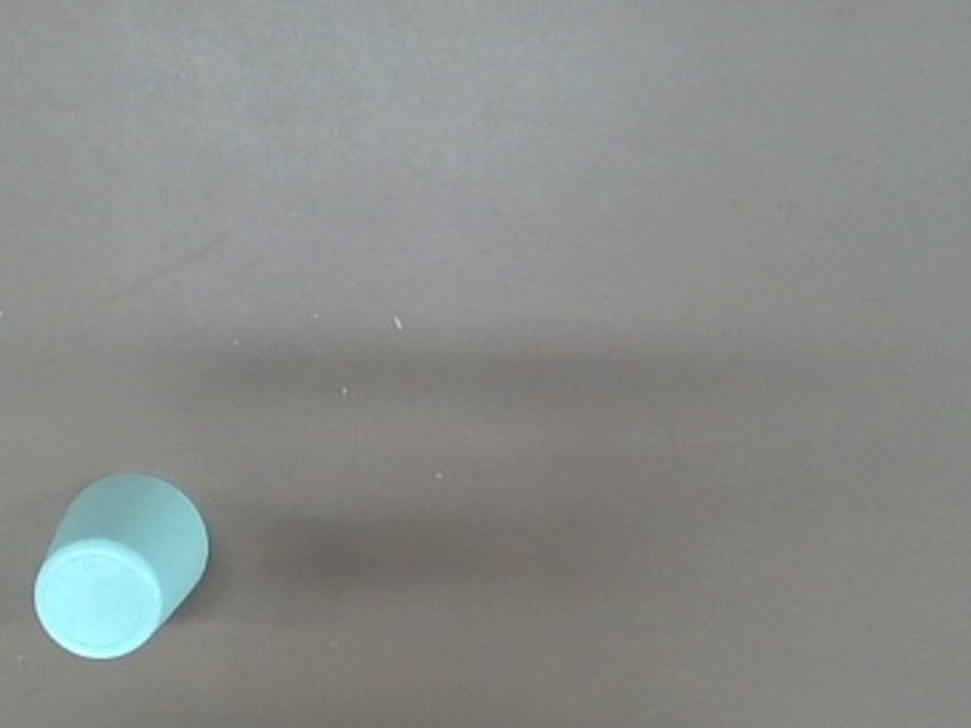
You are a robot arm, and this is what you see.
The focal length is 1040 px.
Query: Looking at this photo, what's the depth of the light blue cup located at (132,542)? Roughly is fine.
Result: It's roughly 46 cm from the lens.
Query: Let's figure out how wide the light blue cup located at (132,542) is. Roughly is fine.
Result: Looks like 7 cm.
